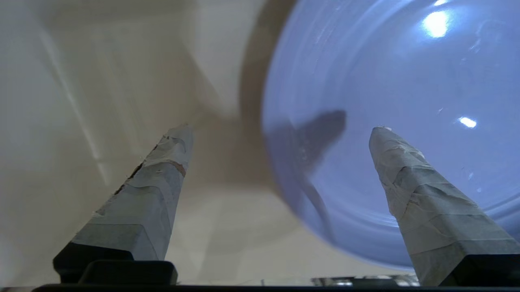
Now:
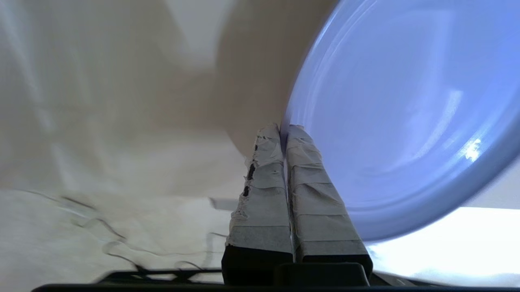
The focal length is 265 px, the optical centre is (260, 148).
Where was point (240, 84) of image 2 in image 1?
[223, 182]
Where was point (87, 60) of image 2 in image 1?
[69, 183]
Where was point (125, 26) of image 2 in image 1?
[96, 149]
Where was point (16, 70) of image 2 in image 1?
[10, 202]
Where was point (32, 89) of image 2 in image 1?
[27, 215]
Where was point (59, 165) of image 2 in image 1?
hidden
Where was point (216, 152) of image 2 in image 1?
[215, 249]
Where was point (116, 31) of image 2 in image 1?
[89, 154]
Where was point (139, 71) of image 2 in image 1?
[119, 186]
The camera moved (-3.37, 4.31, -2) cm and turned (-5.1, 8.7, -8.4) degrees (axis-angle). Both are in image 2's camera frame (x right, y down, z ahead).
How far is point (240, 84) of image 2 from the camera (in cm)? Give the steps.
Match in image 1: (223, 182)
Lens distortion: small
Corrected for the turn = (223, 182) rotated by (5.1, -8.7, 8.4) degrees = (178, 150)
Parallax in y = 150 - 84 = 66 px
Pixels from centre = 150 - 148 = 2 px
Depth = (focal length · move down - pixels from centre · move ahead) / parallax = (265 · 4.31 - 2 · (-2)) / 66 = (1142.15 - (-4)) / 66 = 1146.15 / 66 = 17.4 cm
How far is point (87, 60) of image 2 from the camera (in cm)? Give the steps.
Match in image 1: (69, 183)
Lens distortion: small
Corrected for the turn = (69, 183) rotated by (5.1, -8.7, 8.4) degrees = (-1, 127)
Parallax in x = -1 - 87 = -88 px
Pixels from centre = -1 - 260 = -261 px
Depth = (focal length · move right - pixels from centre · move ahead) / parallax = (265 · (-3.37) - (-261) · (-2)) / (-88) = (-893.05 - 522) / (-88) = -1415.05 / (-88) = 16.1 cm
